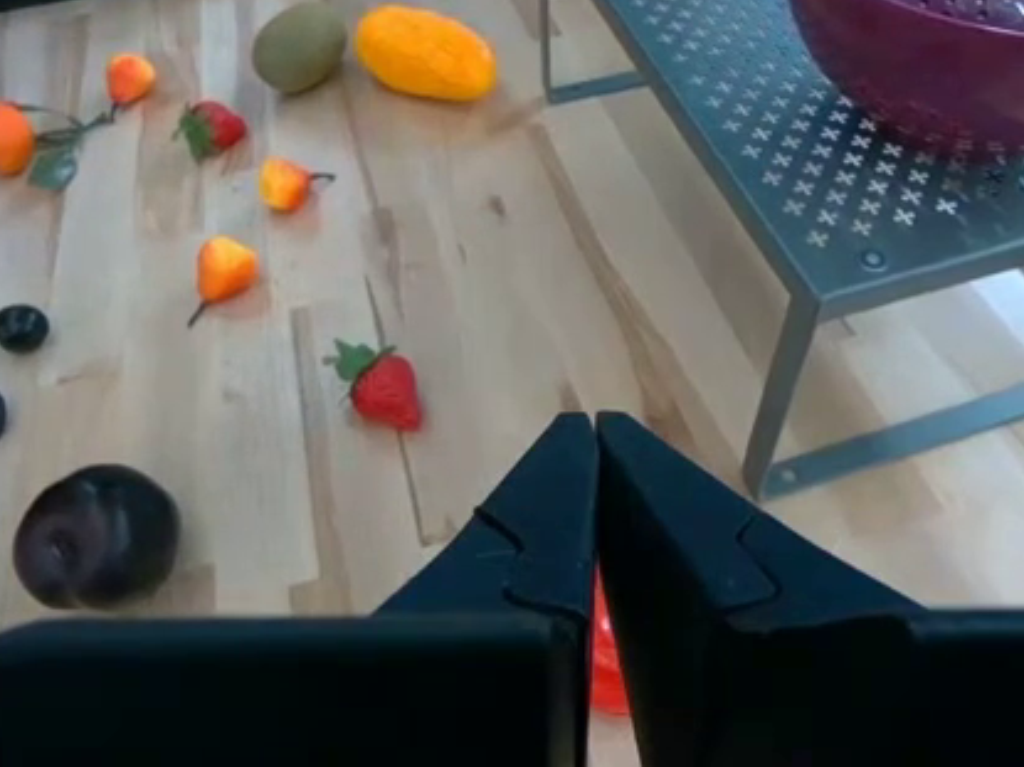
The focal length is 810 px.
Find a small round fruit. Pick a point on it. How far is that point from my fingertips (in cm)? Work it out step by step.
Where the fingertips would meet: pixel (606, 456), depth ~ 10.9 cm
Small round fruit: pixel (297, 53), depth ~ 54.0 cm
Ahead = object depth - fingertip depth = 54.0 - 10.9 = 43.1 cm
Right of the fingertips ~ -16.6 cm
Down from the fingertips ~ -19.8 cm
Distance = sqrt(ahead**2 + right**2 + down**2) = sqrt(43.1**2 + (-16.6)**2 + (-19.8)**2) = 50.3 cm
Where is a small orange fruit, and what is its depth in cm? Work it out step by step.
Pixel: (1, 127)
Edge pixels: (3, 102), (3, 176)
Apparent size = 176 - 102 = 74 px
True size ~ 4.6 cm
Distance = focal length * true size / apparent size = 810 * 4.6 / 74 = 50.4 cm
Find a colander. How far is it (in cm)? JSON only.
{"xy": [1020, 6], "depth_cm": 30.3}
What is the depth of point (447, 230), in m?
0.47
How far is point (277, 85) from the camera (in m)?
0.55
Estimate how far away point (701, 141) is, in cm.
30.2
